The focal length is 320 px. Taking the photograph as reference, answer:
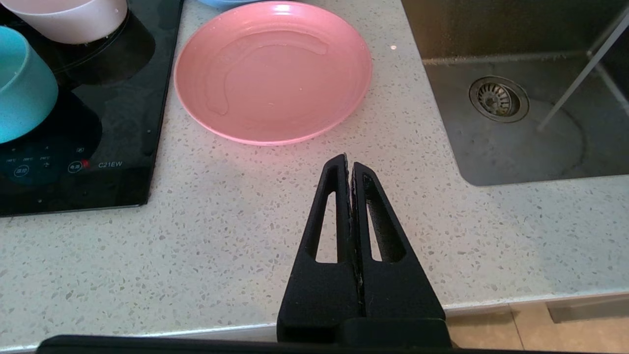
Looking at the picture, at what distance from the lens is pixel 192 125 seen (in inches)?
12.93

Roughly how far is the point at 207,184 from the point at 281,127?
3.55 inches

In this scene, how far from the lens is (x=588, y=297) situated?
0.255 metres

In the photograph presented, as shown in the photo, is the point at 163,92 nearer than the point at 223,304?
No

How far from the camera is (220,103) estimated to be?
337 mm

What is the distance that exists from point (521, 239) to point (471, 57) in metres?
0.555

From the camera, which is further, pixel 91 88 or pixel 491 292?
pixel 91 88

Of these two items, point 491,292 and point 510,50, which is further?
point 510,50

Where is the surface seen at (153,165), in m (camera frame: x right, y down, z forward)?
(-0.157, -0.017, 0.305)

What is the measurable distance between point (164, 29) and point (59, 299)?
318 millimetres

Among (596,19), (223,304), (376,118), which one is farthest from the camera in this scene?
(596,19)

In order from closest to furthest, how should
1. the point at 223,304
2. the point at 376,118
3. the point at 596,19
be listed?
the point at 223,304 → the point at 376,118 → the point at 596,19

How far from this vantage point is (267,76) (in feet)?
1.187

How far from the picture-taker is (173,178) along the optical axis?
30.1 centimetres

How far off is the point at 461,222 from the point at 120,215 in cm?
30.4

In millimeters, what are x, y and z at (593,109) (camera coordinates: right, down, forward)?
(548, -145, 626)

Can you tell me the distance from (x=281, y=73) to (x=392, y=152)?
158 millimetres

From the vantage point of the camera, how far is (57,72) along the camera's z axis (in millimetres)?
360

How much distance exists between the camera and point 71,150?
1.023 feet

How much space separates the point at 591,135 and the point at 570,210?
439 millimetres

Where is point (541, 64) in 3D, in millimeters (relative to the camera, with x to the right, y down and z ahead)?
(489, -258, 687)

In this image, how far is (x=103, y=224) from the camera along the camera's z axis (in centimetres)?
28.0

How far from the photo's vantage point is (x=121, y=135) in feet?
1.054
